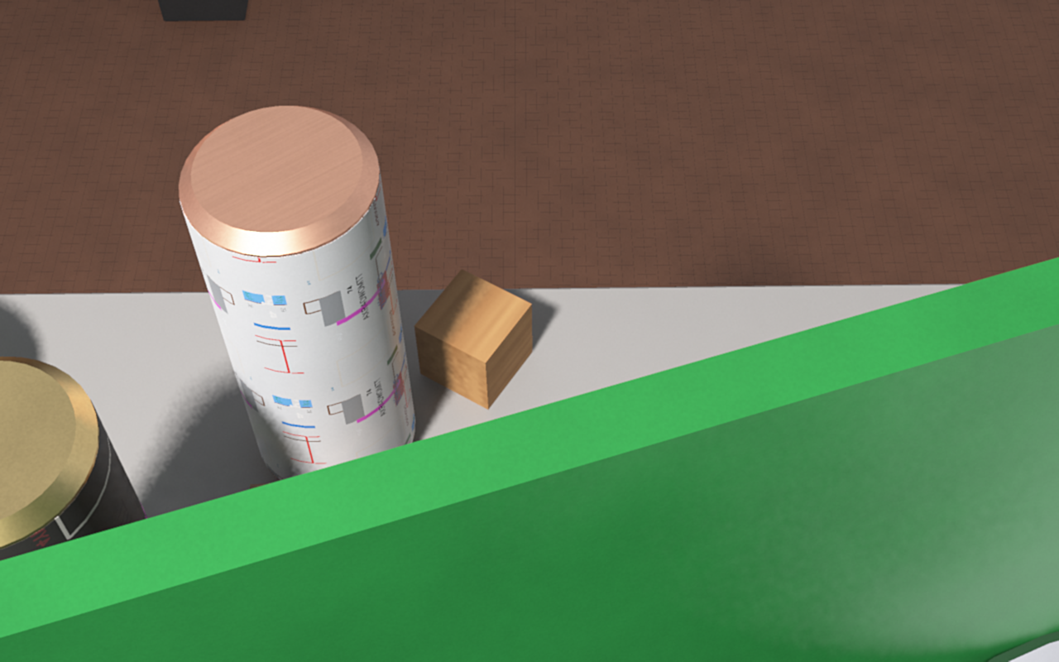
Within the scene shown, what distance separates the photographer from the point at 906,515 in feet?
0.900

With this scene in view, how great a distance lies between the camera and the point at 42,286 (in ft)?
5.184

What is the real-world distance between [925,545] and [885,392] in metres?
0.074

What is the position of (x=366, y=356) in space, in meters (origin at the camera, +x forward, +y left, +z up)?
(0.407, 0.047, -0.007)

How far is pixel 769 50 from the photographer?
5.882 feet

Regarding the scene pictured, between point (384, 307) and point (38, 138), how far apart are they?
1445 millimetres

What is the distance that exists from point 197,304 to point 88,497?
195mm

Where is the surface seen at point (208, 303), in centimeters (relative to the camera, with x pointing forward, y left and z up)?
(51.1, 11.7, 1.0)

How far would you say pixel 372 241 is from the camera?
14.82 inches

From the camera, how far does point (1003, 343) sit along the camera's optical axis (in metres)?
0.230

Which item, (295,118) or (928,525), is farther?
(295,118)

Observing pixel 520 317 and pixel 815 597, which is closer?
pixel 815 597

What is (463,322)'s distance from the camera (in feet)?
1.541

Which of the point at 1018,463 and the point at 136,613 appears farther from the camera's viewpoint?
the point at 1018,463

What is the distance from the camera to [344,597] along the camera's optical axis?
0.738ft

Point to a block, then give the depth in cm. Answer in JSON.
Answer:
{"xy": [474, 338], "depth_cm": 46.6}

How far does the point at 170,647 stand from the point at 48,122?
163.2 cm

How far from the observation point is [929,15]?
1.828m
